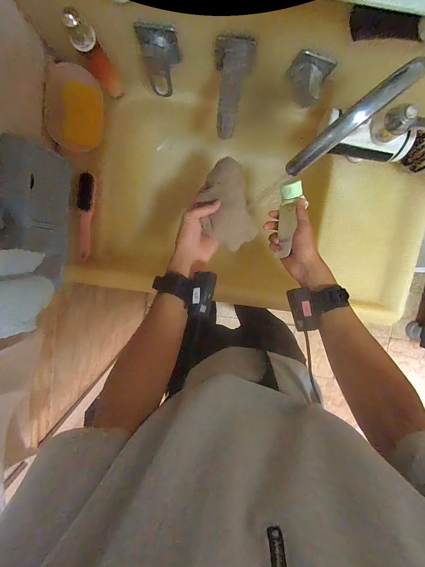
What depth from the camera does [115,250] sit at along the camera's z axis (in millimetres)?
574

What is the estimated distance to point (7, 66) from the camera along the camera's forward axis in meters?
0.354

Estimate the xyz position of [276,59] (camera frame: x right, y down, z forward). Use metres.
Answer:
(0.136, -0.473, 0.514)

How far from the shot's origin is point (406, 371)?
140.5cm

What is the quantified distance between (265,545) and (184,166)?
68.2 centimetres

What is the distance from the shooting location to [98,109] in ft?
1.575

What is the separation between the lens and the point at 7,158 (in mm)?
361

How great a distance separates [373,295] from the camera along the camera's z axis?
0.571 metres

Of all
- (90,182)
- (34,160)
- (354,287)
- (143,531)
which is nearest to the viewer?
(143,531)

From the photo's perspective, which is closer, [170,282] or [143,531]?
[143,531]

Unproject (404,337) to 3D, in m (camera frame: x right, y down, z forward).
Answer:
(1.109, 0.313, 1.409)

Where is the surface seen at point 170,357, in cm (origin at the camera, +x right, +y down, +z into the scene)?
(-6.5, 11.6, 38.0)

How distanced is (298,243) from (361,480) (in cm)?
32.1

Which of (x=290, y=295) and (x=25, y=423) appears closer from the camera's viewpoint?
(x=290, y=295)

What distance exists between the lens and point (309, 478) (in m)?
0.233

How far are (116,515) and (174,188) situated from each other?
0.621 meters

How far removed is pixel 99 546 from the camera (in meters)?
0.186

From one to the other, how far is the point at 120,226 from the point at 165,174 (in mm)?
177

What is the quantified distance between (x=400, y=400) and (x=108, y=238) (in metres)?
0.604

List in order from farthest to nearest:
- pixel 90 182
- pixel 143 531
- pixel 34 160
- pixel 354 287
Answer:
1. pixel 354 287
2. pixel 90 182
3. pixel 34 160
4. pixel 143 531

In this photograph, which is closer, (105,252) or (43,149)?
(43,149)

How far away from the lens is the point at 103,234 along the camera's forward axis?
552 mm

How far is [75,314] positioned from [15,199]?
0.360 metres
